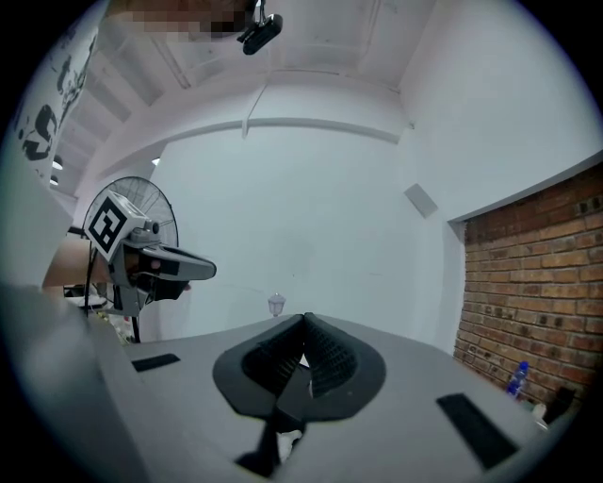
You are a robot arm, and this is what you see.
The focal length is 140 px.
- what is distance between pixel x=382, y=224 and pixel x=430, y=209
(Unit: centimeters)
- ~40.2 centimeters
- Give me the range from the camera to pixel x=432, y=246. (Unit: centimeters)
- It's roughly 79.4 centimeters from the lens.
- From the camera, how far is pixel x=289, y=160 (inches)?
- Roughly 39.6 inches from the viewpoint.
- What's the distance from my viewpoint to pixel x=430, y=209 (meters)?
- About 0.827 meters from the camera.
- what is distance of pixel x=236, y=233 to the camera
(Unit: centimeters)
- Pixel x=236, y=233 sits about 92.2 centimeters away.
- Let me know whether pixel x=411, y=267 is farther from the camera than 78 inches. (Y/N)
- N
